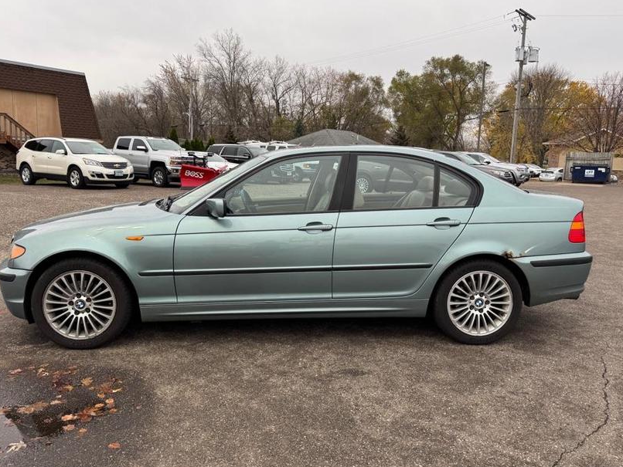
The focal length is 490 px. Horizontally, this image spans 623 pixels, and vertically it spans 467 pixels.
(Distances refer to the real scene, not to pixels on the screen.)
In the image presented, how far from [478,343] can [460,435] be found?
4.61 ft

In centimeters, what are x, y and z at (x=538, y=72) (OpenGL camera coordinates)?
(2642, 1885, -5787)

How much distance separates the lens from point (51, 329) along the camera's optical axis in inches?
151

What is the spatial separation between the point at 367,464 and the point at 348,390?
78cm

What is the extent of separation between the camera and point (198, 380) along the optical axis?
3.43m

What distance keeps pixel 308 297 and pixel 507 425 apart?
1661mm

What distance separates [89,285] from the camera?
12.6ft

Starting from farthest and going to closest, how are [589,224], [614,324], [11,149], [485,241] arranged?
[11,149]
[589,224]
[614,324]
[485,241]

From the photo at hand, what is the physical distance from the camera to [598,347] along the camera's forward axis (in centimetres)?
416

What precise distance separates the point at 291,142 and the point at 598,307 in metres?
38.8

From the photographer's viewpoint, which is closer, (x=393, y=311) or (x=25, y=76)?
(x=393, y=311)

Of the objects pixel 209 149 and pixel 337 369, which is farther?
pixel 209 149

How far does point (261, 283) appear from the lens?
386cm

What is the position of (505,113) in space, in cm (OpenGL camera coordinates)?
(2297, 1419, -5870)

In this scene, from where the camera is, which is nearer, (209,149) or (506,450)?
(506,450)

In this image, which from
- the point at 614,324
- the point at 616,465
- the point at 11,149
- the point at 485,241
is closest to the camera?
the point at 616,465

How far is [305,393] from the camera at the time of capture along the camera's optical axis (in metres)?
3.27

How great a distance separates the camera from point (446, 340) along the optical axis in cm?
422

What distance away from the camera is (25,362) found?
3653 mm

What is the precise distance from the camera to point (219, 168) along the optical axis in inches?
689

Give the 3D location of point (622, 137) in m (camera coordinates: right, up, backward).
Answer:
(28.22, 8.72, -45.33)

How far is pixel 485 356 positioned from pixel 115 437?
2724mm

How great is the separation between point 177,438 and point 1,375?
5.24 ft
